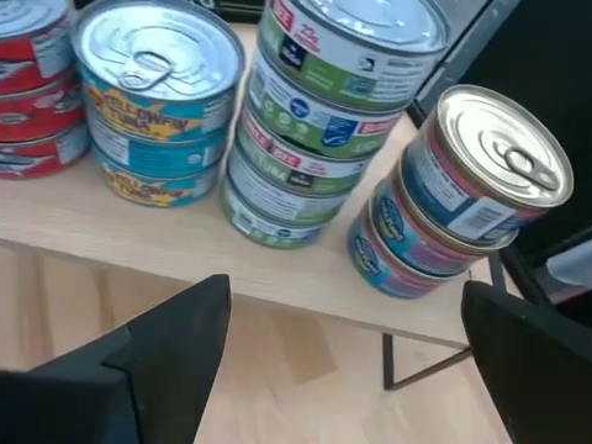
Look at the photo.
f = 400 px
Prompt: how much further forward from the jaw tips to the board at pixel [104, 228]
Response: 13.1 cm

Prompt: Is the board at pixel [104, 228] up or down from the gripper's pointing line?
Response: Down

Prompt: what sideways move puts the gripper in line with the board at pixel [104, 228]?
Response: Left 14.0 cm

